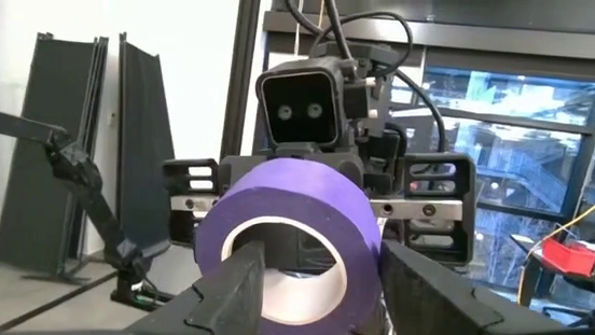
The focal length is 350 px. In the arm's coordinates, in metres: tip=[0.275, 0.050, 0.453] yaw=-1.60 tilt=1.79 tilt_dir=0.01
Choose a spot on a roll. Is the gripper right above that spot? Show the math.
Roll: at (299, 215)
Spot straight below the gripper: (326, 252)
Offset right in the picture ≈ -0.010 m
Offset up in the picture ≈ 0.000 m
Picture right, in the arm's axes = (cos(yaw), sin(yaw)) = (cos(-1.60), sin(-1.60)) = (-0.029, -1.000)
Picture up, in the arm's axes = (-sin(yaw), cos(yaw)) = (1.000, -0.029)
Move = offset right × picture right + offset up × picture up = -0.010 × (-0.029, -1.000) + 0.000 × (1.000, -0.029) = (0.000, 0.010) m
Goal = tip + move = (0.275, 0.050) + (0.000, 0.010) = (0.275, 0.060) m
Distance to move = √(0.000² + 0.010²) = 0.010 m
Lined up (within 0.02 m)? 0.010 < 0.02, so yes
